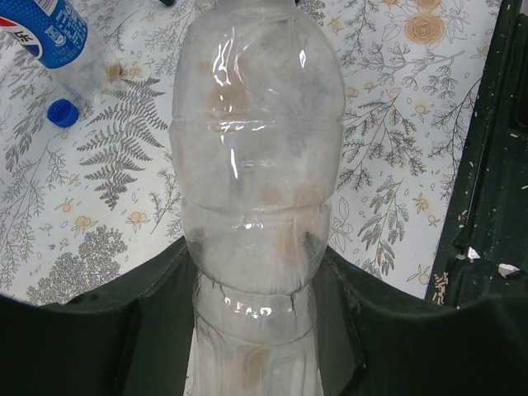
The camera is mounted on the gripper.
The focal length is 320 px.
[request] Using the usual image convention with the origin at the top-left corner, which has a greater row index: the cap located at (63, 113) or the bottle located at (50, 29)?
[reply] the cap
[request] Which half of the photo could be discarded by mistake without losing the bottle located at (50, 29), right or left?
[reply] right
[request] Is the strip of image to the left of the bottle located at (50, 29) wider than the strip to its right?
[reply] no
[request] If the photo is trimmed a little at a time from the top, which of the bottle located at (50, 29) or the cap located at (63, 113) gets cut off first?
[reply] the bottle
[request] If this photo were cut into a left photo and a right photo, which one, left or right, would the cap located at (63, 113) mostly fit into?
[reply] left
